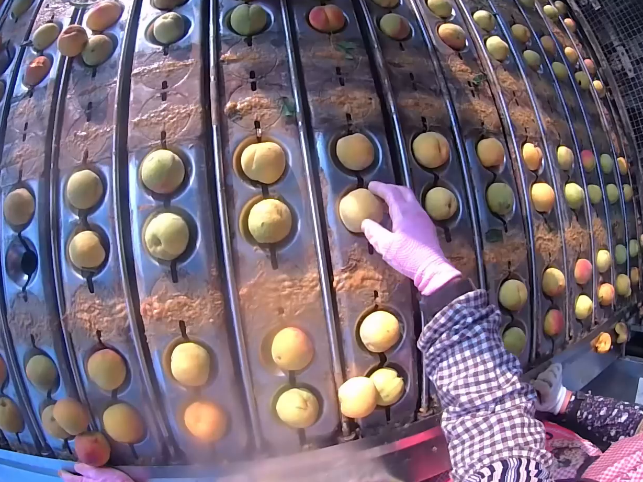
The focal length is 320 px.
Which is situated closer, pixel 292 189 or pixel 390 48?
pixel 292 189

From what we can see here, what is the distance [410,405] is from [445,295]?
9.27 inches

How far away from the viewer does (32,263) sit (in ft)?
1.222

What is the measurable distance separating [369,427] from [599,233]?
770mm

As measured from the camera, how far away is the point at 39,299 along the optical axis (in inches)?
13.54

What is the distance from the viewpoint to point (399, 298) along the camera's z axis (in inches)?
18.57

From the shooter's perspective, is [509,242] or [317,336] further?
[509,242]

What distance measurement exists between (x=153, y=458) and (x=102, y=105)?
57.2cm

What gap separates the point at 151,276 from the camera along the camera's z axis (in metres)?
0.400

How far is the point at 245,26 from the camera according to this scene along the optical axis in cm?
44.0

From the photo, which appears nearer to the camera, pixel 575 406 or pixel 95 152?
pixel 95 152

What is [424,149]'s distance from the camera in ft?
1.612

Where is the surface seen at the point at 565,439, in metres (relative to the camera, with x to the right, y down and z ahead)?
(0.476, 0.370, 0.390)

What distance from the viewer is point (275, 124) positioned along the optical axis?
458 mm

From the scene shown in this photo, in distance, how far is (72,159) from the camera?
1.243 ft

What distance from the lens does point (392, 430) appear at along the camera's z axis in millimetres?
441

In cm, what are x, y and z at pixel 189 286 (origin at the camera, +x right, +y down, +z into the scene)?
(-17.9, 6.1, 40.9)

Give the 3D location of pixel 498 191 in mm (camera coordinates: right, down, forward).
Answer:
(324, -93, 520)

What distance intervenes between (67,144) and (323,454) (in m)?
0.674

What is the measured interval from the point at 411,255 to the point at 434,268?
33 mm

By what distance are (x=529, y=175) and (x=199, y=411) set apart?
747 millimetres
